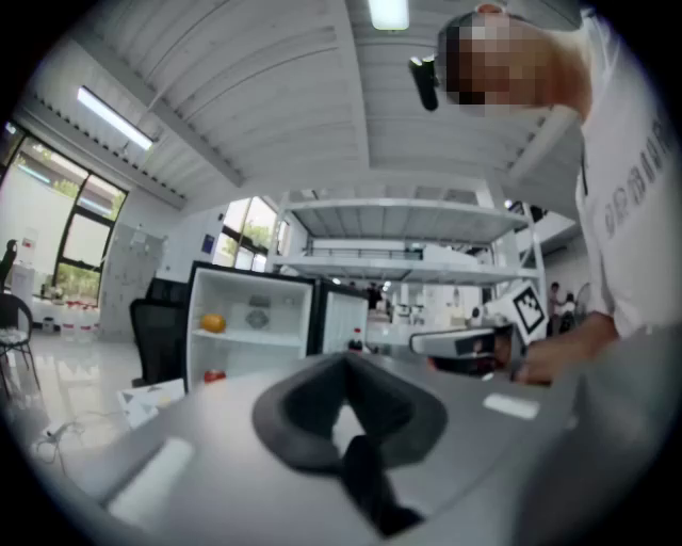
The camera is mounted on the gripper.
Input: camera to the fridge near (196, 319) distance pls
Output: 0.401 metres.
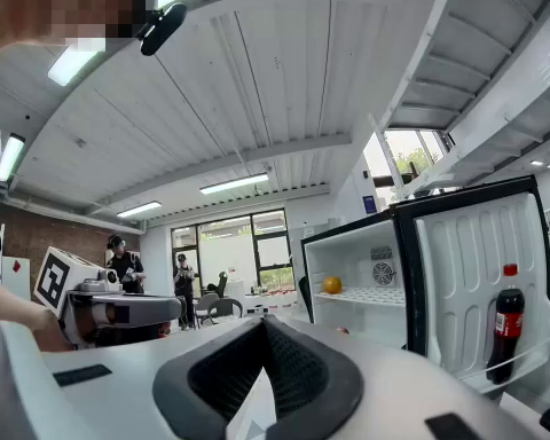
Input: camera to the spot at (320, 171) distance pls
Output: 3.541 metres.
